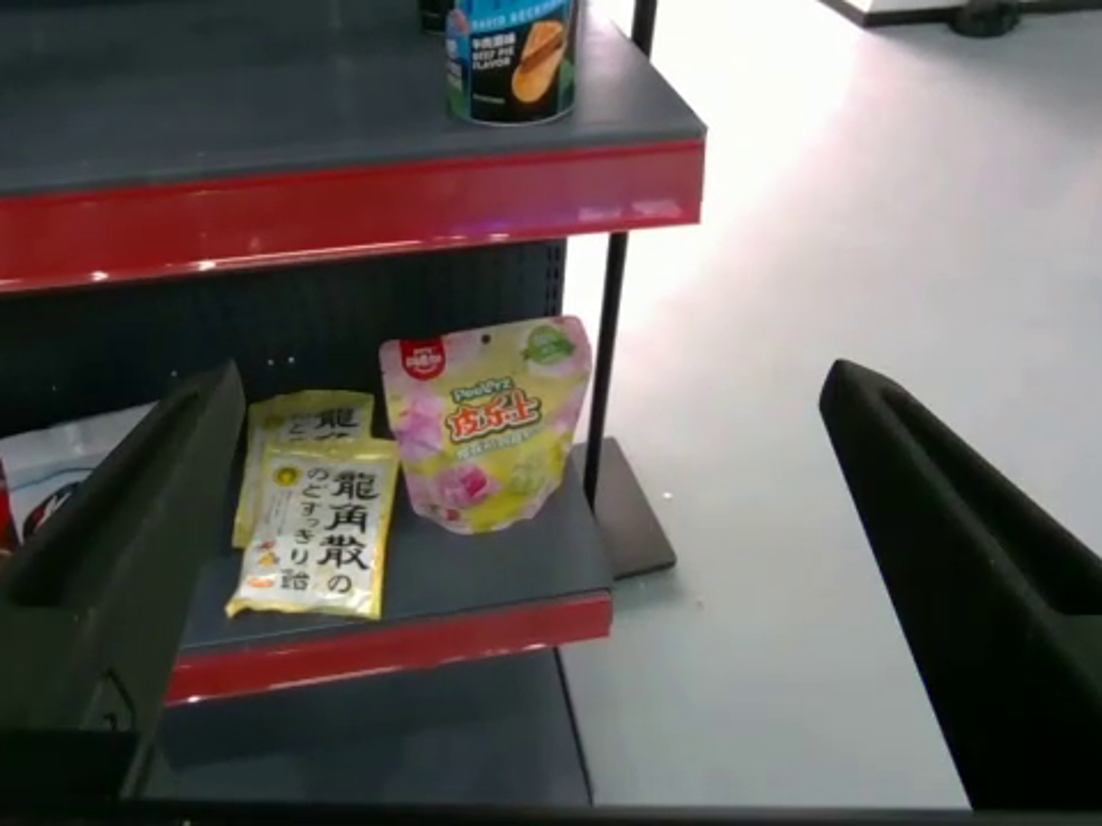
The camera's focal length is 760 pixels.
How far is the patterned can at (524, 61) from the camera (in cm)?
35.9
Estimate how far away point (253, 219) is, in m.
0.35
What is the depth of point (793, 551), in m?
1.31
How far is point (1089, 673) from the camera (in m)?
0.07
